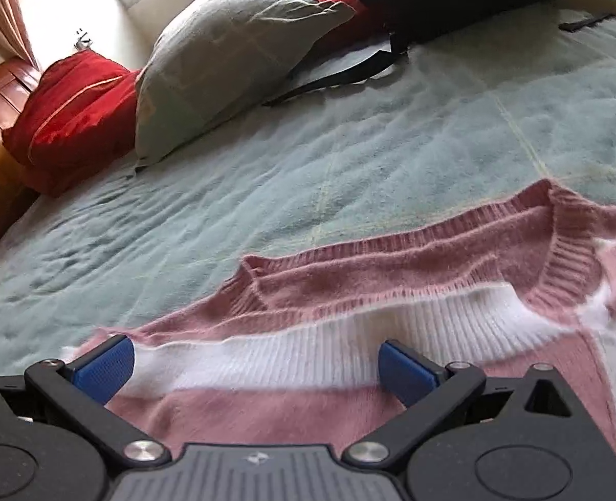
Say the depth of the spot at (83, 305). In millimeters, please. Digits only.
342

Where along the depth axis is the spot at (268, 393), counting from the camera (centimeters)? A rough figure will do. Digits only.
16

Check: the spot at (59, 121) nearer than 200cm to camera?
Yes.

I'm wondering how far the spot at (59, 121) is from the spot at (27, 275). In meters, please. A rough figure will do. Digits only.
0.56

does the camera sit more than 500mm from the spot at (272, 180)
No.

